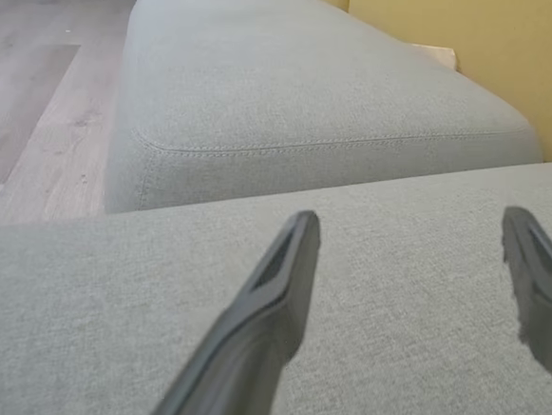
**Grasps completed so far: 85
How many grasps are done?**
85 grasps

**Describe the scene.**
Two dark gripper fingers reach over a grey fabric surface that looks like part of a sofa. Another grey padded section with a stitched seam lies behind it, next to a yellow surface. Pale wood-look flooring shows at the upper left.

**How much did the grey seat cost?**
The photo can't tell me that.

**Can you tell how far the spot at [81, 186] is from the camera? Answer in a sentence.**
I'd estimate 1150 mm.

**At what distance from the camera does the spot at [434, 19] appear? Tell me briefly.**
Roughly 959 mm.

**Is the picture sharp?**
It is a little soft, though the fabric weave and stitching can still be seen.

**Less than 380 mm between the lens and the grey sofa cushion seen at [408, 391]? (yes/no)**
Yes

